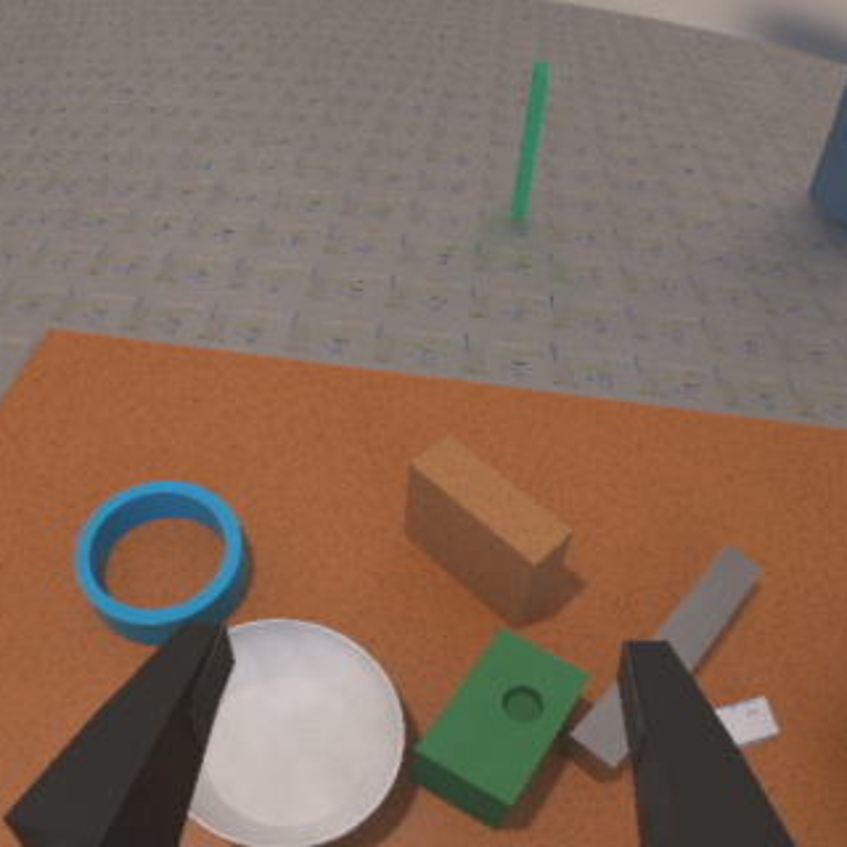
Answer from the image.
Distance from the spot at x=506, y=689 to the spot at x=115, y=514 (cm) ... 23
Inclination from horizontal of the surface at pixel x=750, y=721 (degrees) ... 0
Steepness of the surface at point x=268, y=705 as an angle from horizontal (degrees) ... 0
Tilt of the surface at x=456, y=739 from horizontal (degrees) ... 0
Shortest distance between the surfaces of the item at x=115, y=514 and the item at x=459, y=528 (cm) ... 9
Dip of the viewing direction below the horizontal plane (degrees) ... 46
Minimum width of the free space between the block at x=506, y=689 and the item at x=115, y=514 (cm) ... 13
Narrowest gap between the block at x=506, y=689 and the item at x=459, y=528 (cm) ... 3
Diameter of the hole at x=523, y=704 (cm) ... 2
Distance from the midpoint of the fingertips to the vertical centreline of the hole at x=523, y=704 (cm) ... 9
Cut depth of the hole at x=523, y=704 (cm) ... 1
